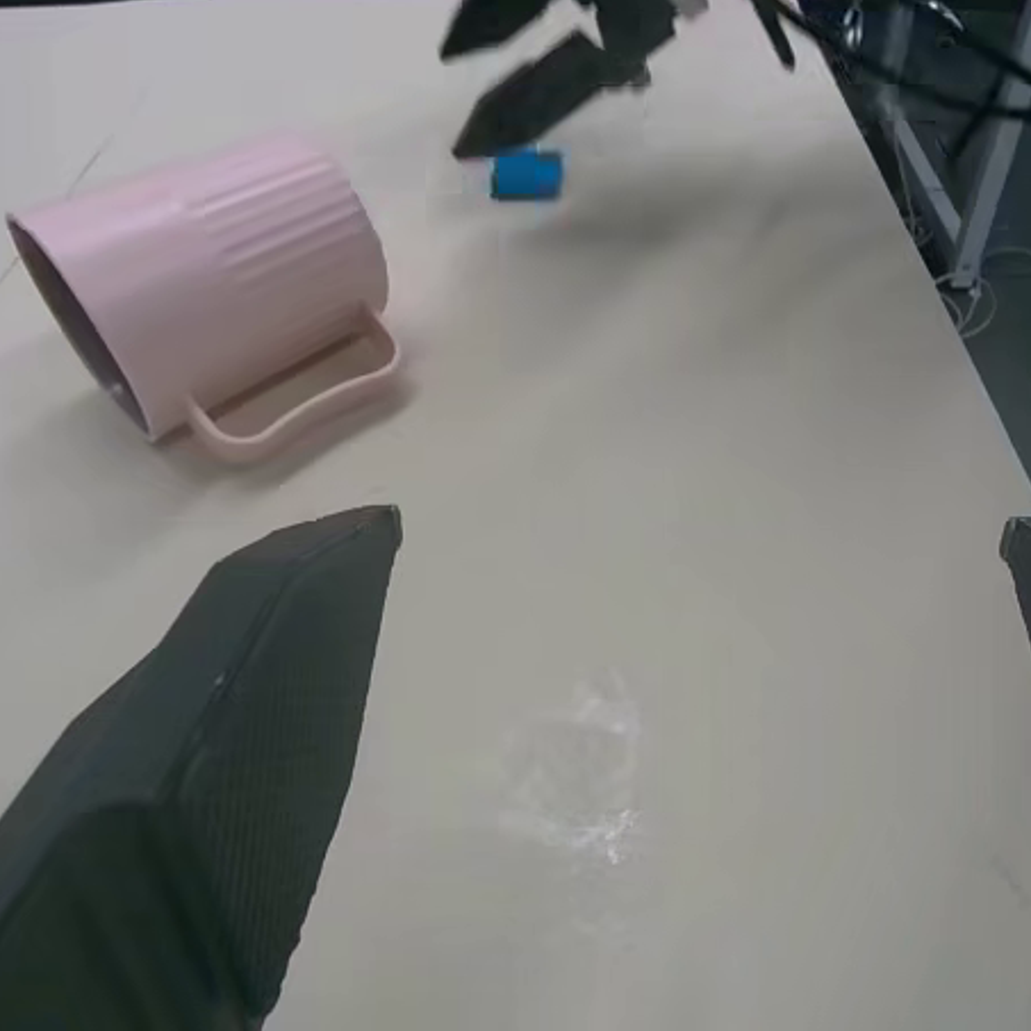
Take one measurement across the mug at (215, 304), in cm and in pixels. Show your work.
Physical size ≈ 9.9 cm
Edge pixels: (173, 167), (263, 456)
Size in pixels = √((263 − 173)² + (456 − 167)²) = 303 px
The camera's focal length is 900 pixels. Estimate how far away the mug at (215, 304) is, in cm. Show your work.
Depth = focal length × physical size / size in pixels = 900 × 9.9 / 303 = 29.4 cm
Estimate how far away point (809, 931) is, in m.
0.196
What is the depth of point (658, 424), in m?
0.313
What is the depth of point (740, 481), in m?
0.292
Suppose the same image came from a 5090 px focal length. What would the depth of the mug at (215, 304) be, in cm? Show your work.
Depth = focal length × physical size / size in pixels = 5090 × 9.9 / 303 = 166.3 cm
